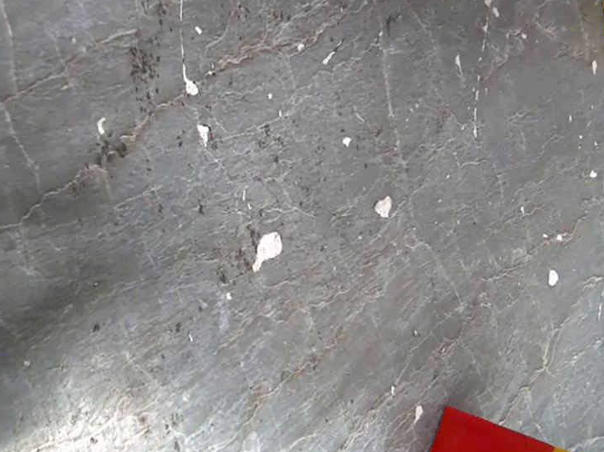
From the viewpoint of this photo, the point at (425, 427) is 220 mm away.
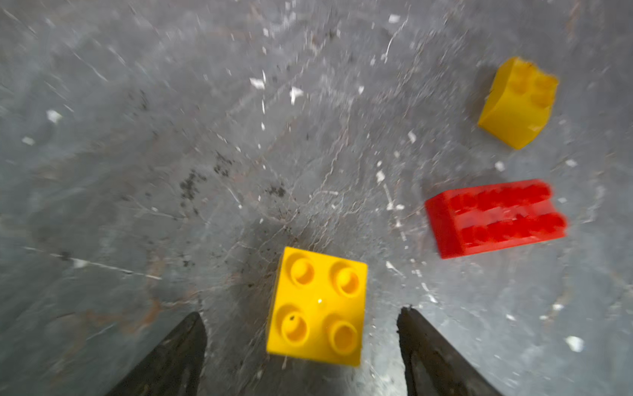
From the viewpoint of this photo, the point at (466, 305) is 138 mm away.
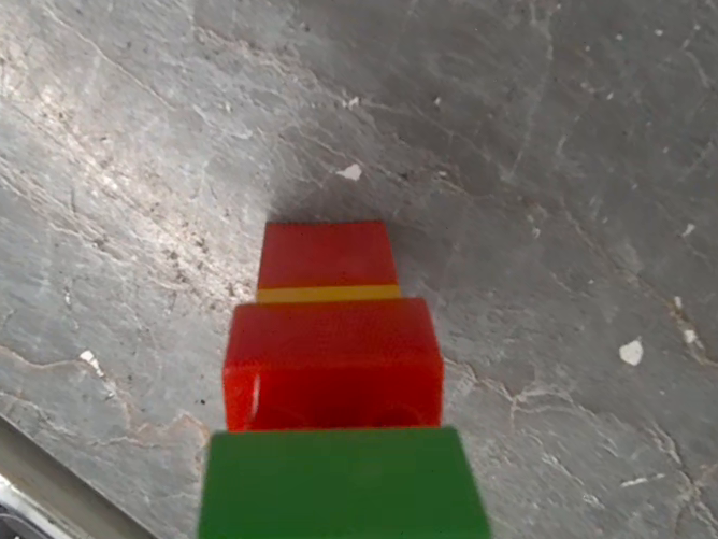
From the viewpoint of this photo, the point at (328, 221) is 194 mm away.
